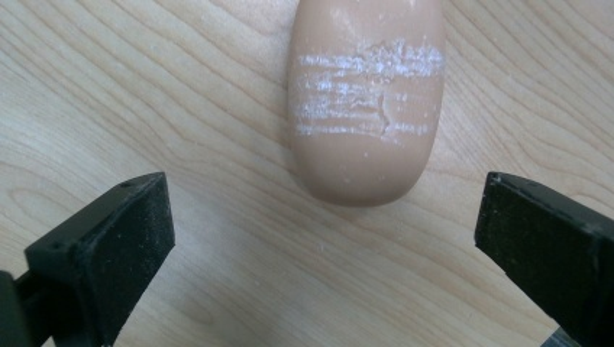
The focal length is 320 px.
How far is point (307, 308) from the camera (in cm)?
15.2
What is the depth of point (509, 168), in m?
0.140
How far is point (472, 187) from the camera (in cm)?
14.2
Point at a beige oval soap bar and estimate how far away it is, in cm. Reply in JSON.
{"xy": [367, 61], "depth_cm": 10.4}
